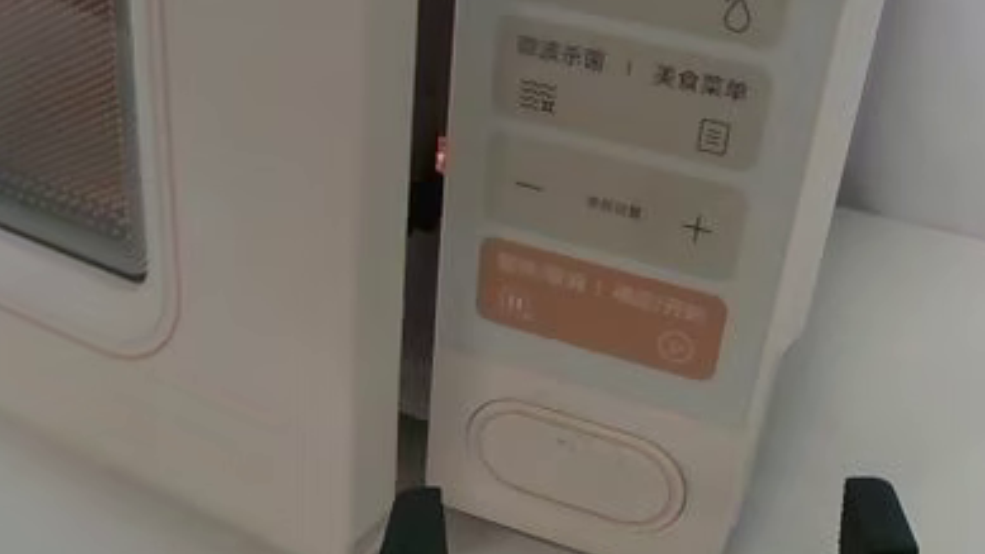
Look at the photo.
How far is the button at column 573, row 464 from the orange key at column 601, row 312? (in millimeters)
roughly 46 millimeters
